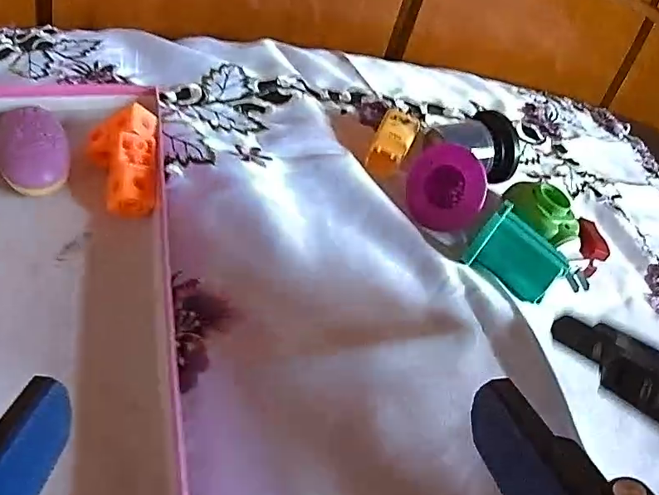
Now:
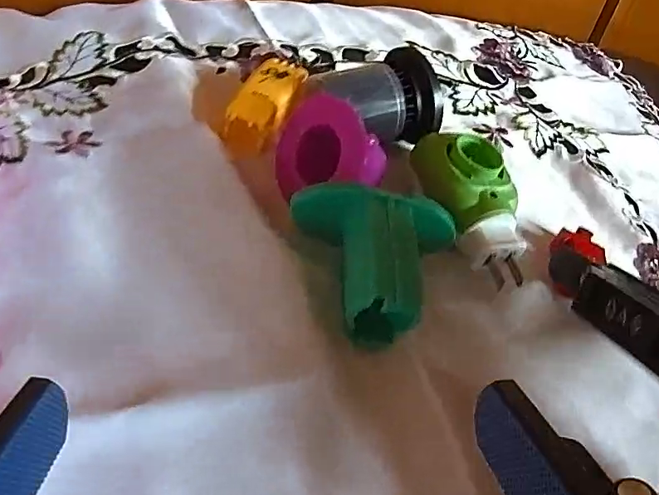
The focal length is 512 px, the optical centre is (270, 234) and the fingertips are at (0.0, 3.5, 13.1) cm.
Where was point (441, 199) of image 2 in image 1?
[535, 229]
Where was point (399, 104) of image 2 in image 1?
[491, 154]
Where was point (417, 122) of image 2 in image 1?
[499, 168]
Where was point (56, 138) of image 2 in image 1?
[231, 148]
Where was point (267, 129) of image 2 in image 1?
[400, 163]
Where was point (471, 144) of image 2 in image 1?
[549, 189]
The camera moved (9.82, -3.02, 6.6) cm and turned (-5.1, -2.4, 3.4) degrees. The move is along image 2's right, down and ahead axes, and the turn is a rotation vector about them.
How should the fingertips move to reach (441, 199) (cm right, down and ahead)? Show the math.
Same point in image 1: (535, 229)
Lens distortion: too large to triangulate
Depth by eye ≈ 23.7 cm
Right of the camera ≈ 8.2 cm
Down from the camera ≈ -1.7 cm
From the fingertips = (right, down, depth) - fingertips = (8.2, -1.7, 23.7) - (0.0, 3.5, 13.1) = (8.2, -5.2, 10.6) cm
Would the fingertips close on that exact spot? no
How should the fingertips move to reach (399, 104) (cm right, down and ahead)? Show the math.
Same point in image 1: (491, 154)
Lens distortion: too large to triangulate
Depth by eye ≈ 25.6 cm
Right of the camera ≈ 6.8 cm
Down from the camera ≈ -6.8 cm
From the fingertips = (right, down, depth) - fingertips = (6.8, -6.8, 25.6) - (0.0, 3.5, 13.1) = (6.8, -10.3, 12.5) cm
Would the fingertips close on that exact spot? no
